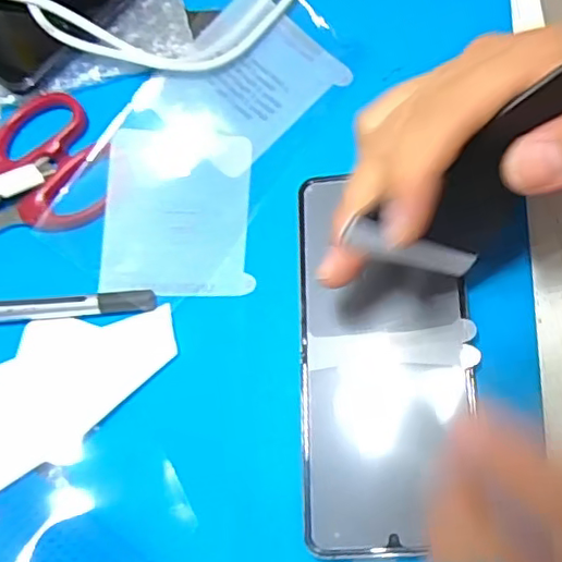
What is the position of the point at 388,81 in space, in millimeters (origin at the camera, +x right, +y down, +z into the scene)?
(52, -95, 307)

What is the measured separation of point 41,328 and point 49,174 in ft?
0.238

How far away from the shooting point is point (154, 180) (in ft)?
1.016

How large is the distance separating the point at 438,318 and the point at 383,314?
0.075 feet

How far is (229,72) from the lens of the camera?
0.321 metres

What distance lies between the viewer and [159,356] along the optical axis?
280 mm

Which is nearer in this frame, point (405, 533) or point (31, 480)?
point (405, 533)

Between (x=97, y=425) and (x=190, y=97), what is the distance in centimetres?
16.0

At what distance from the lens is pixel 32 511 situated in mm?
255

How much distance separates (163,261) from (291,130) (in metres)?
0.087

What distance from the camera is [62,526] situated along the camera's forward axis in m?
0.250

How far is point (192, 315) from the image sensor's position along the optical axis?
0.284 metres

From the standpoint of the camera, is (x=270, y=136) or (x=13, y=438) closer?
(x=13, y=438)

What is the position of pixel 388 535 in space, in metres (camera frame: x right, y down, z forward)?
(0.041, 0.098, 0.229)

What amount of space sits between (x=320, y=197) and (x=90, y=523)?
16.7 centimetres

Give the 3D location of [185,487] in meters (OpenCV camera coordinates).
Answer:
(-0.040, 0.087, 0.261)

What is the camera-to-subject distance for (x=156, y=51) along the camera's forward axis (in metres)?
0.333

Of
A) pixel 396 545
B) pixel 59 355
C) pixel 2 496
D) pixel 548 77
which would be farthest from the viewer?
pixel 59 355

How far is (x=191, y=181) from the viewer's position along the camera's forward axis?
308 mm

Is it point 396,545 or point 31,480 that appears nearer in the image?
point 396,545

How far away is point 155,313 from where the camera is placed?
289 mm

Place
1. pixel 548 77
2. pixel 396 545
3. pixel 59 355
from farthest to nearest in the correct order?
pixel 59 355 > pixel 396 545 > pixel 548 77

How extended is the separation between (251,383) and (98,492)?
75 millimetres
